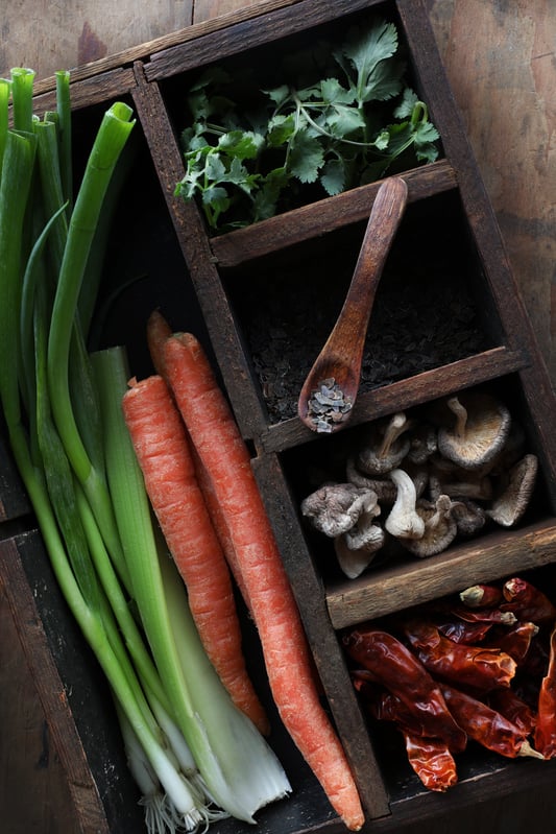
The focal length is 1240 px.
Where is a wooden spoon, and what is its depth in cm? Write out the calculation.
Position in the image: (352, 318)
Opposite edges: (318, 431), (397, 176)
Apparent size = √((397 − 318)² + (431 − 176)²) = 267 px
Actual size ≈ 9.7 cm
Distance from the camera = focal length × actual size / apparent size = 1240 × 9.7 / 267 = 45.0 cm
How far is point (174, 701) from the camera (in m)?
0.50
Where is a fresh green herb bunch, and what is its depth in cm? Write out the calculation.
Position in the image: (303, 133)
Opposite edges: (175, 189), (411, 91)
Apparent size = √((411 − 175)² + (189 − 91)²) = 256 px
Actual size ≈ 9.6 cm
Distance from the camera = focal length × actual size / apparent size = 1240 × 9.6 / 256 = 46.5 cm
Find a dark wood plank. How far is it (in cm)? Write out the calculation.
Position in the image: (198, 259)
Opposite edges: (136, 65), (258, 434)
Apparent size = √((258 − 136)² + (434 − 65)²) = 389 px
Actual size ≈ 14.6 cm
Distance from the camera = focal length × actual size / apparent size = 1240 × 14.6 / 389 = 46.5 cm
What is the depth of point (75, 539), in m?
0.49
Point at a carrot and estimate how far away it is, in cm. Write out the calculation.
Position in the image: (189, 534)
Opposite edges: (136, 381), (264, 732)
Apparent size = √((264 − 136)² + (732 − 381)²) = 374 px
Actual size ≈ 15.1 cm
Distance from the camera = focal length × actual size / apparent size = 1240 × 15.1 / 374 = 50.1 cm
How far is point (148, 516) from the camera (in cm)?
50.1
